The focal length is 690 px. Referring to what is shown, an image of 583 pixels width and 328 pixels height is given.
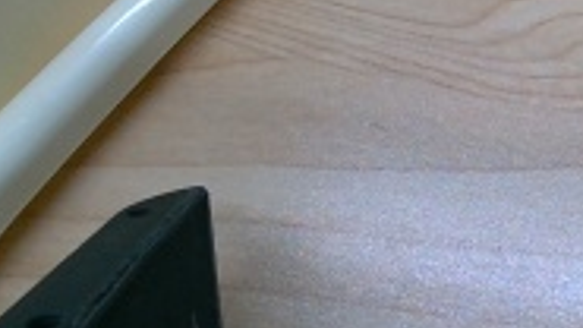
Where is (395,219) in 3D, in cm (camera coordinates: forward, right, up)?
(10.9, 1.7, -0.9)

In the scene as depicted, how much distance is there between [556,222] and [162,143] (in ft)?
0.223

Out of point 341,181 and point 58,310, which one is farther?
point 341,181

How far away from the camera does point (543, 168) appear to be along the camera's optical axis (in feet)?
0.358

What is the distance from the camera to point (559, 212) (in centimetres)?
10.5

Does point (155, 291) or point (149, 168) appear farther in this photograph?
point (149, 168)

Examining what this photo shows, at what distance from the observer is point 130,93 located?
5.15 inches

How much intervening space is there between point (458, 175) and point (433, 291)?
0.021 meters

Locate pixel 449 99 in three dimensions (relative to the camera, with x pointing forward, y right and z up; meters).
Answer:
(0.119, 0.028, 0.011)

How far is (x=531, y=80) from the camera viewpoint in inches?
4.67

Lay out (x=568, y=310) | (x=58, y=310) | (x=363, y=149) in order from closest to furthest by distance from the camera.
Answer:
(x=58, y=310), (x=568, y=310), (x=363, y=149)

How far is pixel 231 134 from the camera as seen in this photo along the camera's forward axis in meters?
0.123

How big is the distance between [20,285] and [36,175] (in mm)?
18

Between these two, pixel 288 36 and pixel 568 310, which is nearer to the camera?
pixel 568 310

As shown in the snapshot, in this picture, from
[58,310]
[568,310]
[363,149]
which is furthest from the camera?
[363,149]

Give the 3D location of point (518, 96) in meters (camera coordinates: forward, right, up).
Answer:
(0.117, 0.040, 0.012)

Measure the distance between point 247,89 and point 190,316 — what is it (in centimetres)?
5.4

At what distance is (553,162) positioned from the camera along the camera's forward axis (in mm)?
110

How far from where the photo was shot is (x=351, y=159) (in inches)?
4.57

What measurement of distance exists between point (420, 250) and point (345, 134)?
2.5cm

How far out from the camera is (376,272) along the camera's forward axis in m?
0.105

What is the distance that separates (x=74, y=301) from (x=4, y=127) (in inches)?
2.34

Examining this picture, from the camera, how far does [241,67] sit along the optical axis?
0.130 m
